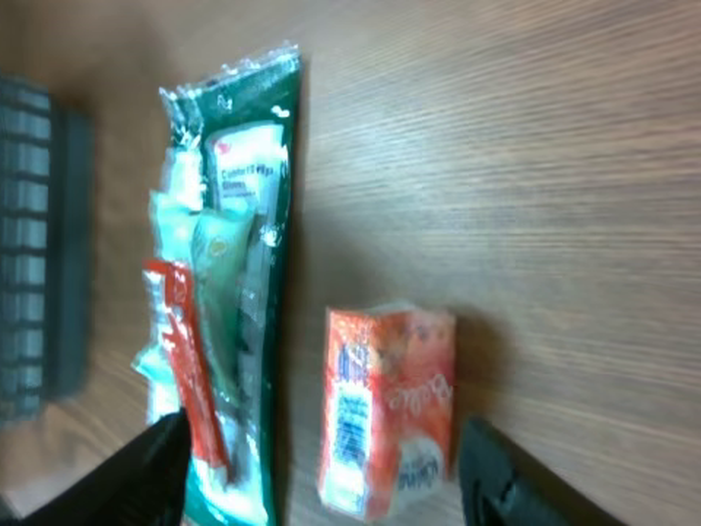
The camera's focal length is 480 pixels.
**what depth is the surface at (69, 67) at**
54.9 centimetres

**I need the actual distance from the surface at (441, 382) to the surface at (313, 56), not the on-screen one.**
19.0 centimetres

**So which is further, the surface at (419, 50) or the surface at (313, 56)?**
the surface at (313, 56)

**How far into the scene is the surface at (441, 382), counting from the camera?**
18.9 centimetres

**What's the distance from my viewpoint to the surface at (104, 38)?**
47.6 centimetres

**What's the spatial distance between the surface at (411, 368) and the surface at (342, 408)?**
2.9 centimetres

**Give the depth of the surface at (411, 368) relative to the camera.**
17.5 centimetres

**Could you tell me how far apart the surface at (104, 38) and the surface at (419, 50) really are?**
40.9 centimetres

